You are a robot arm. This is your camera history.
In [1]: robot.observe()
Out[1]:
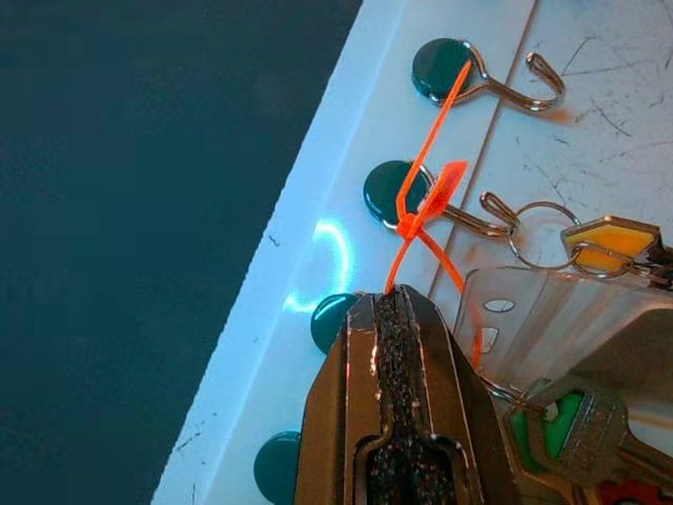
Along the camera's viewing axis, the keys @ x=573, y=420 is 87 mm out.
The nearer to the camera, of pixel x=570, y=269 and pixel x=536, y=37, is pixel x=570, y=269.
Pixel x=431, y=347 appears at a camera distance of 79 mm.
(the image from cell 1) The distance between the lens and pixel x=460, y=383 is 73 mm.
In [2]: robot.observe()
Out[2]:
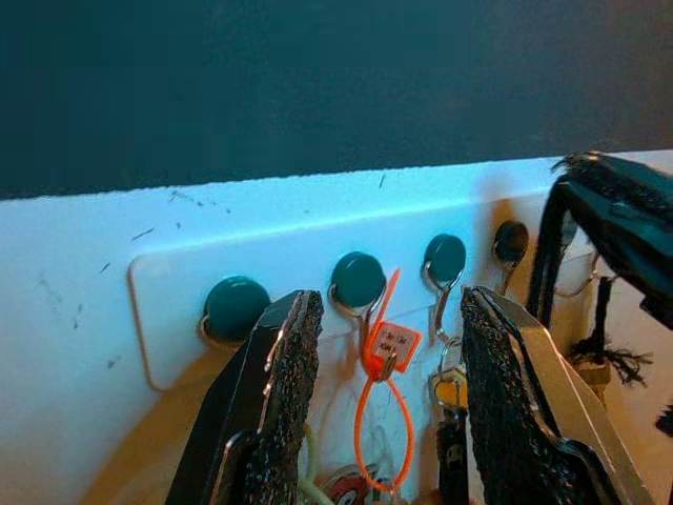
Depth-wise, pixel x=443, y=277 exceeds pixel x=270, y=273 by 33 mm.
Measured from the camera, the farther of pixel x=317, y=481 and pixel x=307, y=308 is pixel x=317, y=481.
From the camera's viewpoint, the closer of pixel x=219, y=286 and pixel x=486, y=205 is pixel x=219, y=286.
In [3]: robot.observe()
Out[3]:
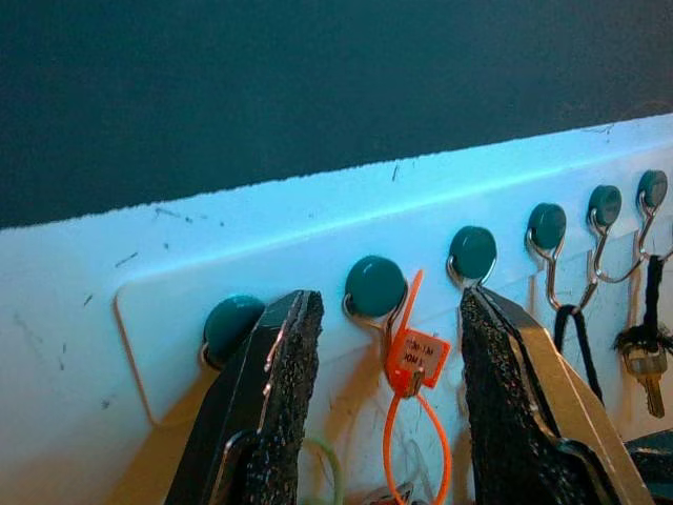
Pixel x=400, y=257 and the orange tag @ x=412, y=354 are 25 mm apart.
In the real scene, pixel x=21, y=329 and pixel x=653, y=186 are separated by 200 mm, point to point.
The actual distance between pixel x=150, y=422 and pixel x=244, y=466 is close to 32 mm.
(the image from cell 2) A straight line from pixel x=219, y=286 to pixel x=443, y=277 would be 73 mm long.
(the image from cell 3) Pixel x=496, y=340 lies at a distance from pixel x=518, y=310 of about 10 mm.
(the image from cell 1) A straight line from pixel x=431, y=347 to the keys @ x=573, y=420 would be 37 mm long.
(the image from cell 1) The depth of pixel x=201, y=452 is 112 mm.
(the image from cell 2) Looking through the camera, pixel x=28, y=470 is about 85 mm away.
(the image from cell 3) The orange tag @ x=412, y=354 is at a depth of 105 mm.
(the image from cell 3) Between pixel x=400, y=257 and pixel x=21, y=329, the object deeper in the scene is pixel x=400, y=257.
